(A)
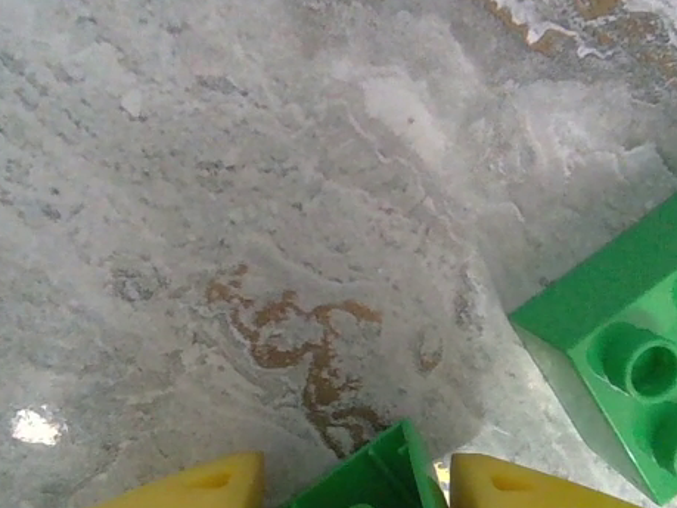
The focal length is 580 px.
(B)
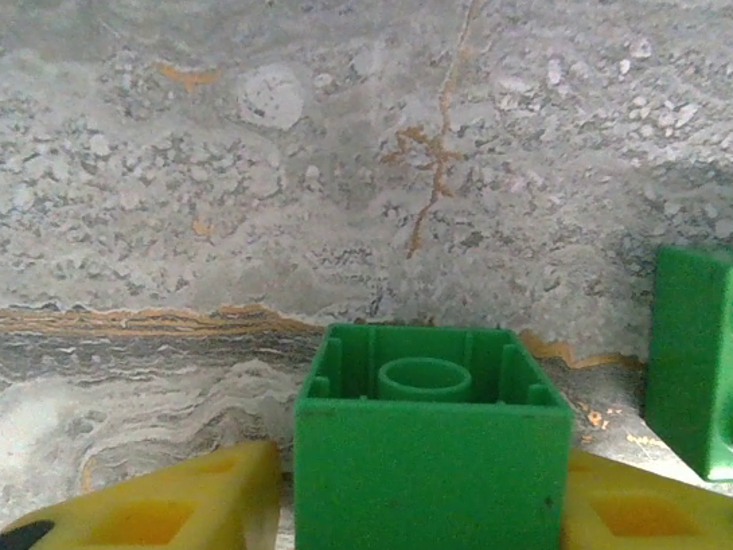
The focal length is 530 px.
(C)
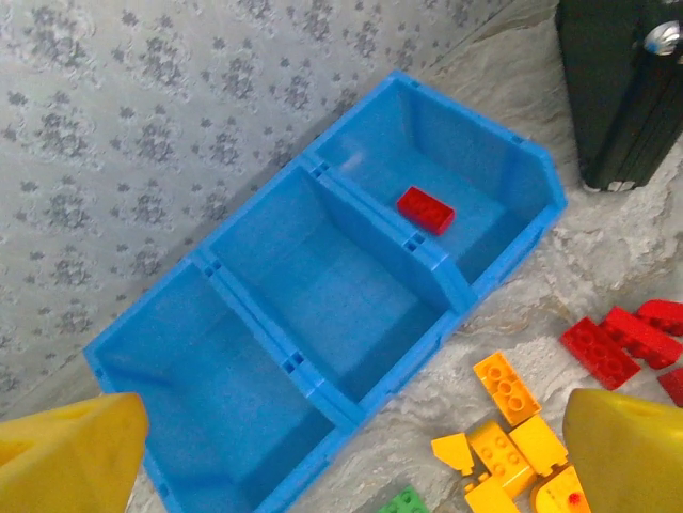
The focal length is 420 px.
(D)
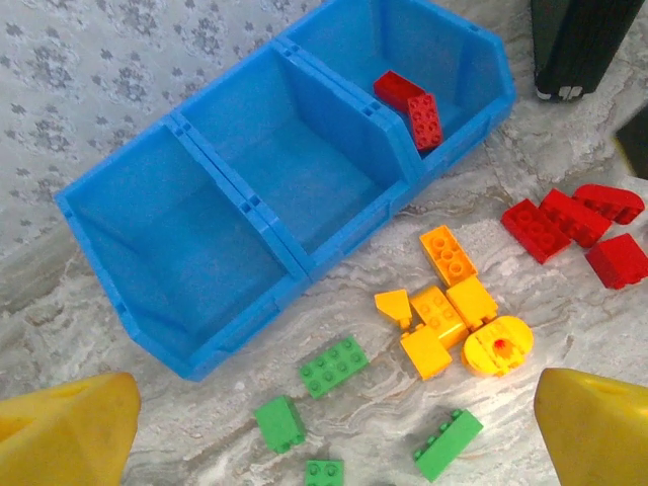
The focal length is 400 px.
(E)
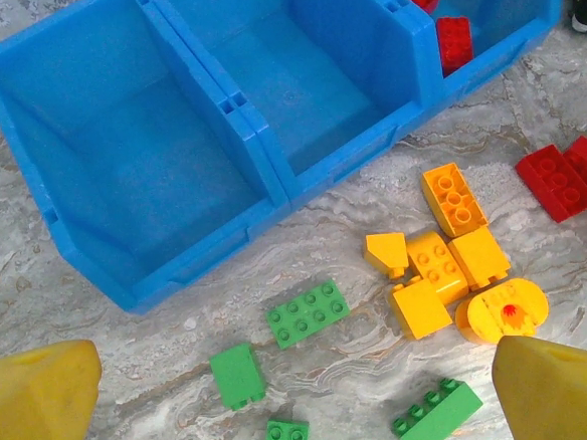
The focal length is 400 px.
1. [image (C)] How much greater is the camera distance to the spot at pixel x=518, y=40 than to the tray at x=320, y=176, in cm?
16.9
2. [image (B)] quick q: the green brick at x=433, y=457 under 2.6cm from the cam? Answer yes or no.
No.
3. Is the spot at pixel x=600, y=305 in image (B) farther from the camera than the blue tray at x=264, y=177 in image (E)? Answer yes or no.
No.
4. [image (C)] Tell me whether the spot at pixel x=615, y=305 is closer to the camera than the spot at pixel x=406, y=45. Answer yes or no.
Yes.
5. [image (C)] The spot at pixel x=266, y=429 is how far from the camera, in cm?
45.1
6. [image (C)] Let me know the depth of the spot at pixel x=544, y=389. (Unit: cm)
40.9
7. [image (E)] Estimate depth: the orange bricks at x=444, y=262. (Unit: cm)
32.9
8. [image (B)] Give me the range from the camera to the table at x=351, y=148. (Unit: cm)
8.5
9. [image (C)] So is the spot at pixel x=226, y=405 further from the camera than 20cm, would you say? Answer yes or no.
Yes.
